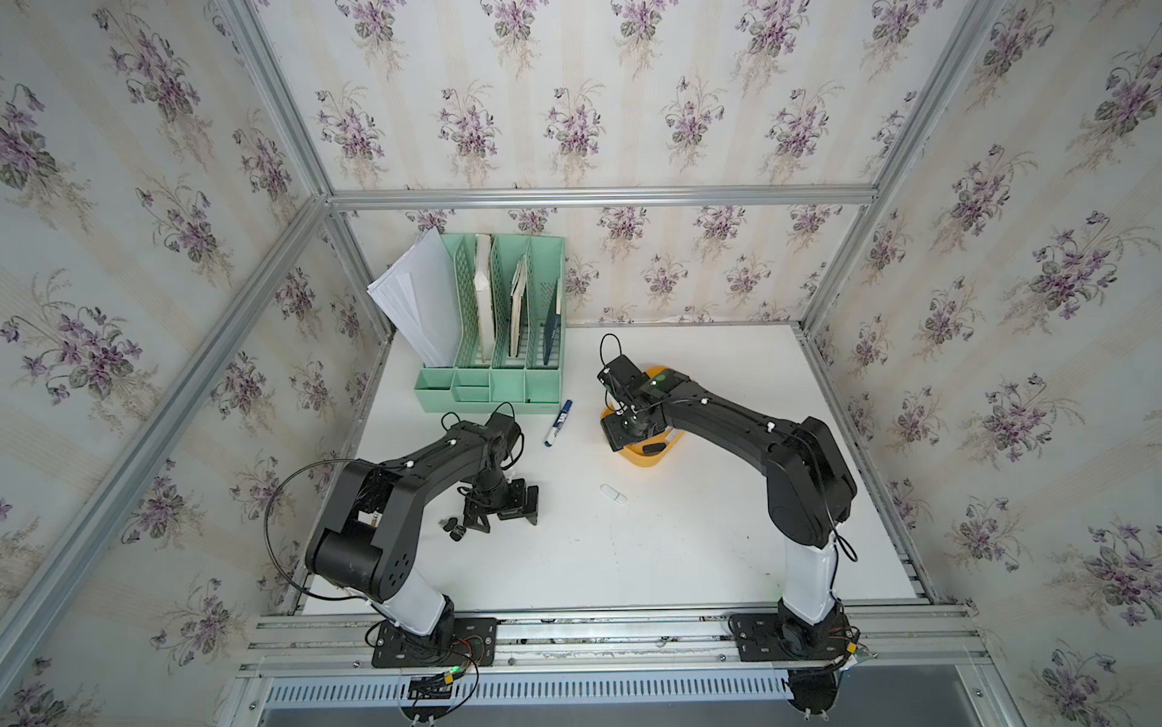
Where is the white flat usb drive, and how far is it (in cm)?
(662, 494), 92.3 cm
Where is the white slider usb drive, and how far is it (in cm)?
(579, 541), 85.9 cm
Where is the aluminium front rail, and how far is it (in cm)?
(929, 635), 76.9 cm
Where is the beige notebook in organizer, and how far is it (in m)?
(520, 279), 1.030 m
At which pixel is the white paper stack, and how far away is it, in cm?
(420, 292), 97.1 cm
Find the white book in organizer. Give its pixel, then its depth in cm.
(484, 277), 94.5 cm
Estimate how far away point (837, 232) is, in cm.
105.7
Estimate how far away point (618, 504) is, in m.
0.910
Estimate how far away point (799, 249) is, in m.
1.107
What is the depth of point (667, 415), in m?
0.644
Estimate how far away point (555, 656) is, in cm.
73.8
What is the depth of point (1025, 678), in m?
0.682
